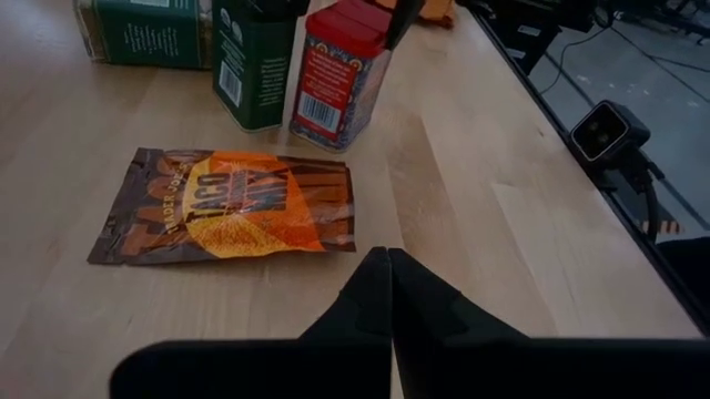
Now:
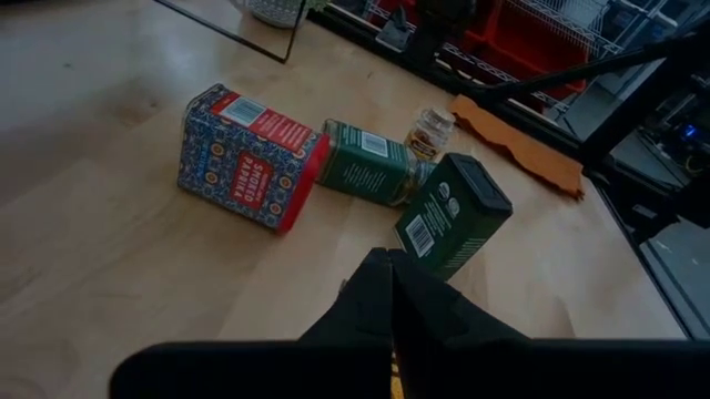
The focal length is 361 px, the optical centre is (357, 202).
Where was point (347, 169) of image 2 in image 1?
[125, 32]
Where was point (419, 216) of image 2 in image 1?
[223, 63]
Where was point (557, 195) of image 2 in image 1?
[421, 26]
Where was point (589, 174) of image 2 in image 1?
[465, 3]
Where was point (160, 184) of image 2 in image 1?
out of view
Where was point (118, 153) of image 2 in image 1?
out of view
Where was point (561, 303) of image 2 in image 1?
[419, 121]
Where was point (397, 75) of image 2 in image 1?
out of view
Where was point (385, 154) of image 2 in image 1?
[165, 4]
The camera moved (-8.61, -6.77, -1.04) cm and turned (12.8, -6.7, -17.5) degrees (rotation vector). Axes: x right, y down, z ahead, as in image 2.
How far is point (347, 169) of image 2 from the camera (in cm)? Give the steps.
Same point in image 1: (125, 32)
Lens distortion: small
Corrected for the turn = (125, 32) rotated by (-12.8, 6.7, 17.5) degrees = (238, 82)
Shift in x = 238 - 347 = -109 px
Pixels from centre = 238 - 357 = -119 px
Depth = (focal length * move right - pixels from centre * move ahead) / shift = (361 * (-8.61) - (-119) * (-1.04)) / (-109) = (-3108.21 - 123.76) / (-109) = -3231.97 / (-109) = 29.7 cm
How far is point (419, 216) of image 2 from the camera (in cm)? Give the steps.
Same point in image 1: (223, 63)
Lens distortion: small
Corrected for the turn = (223, 63) rotated by (-12.8, 6.7, 17.5) degrees = (307, 127)
Shift in x = 307 - 419 = -112 px
Pixels from centre = 307 - 357 = -50 px
Depth = (focal length * move right - pixels from centre * move ahead) / shift = (361 * (-8.61) - (-50) * (-1.04)) / (-112) = (-3108.21 - 52) / (-112) = -3160.21 / (-112) = 28.2 cm
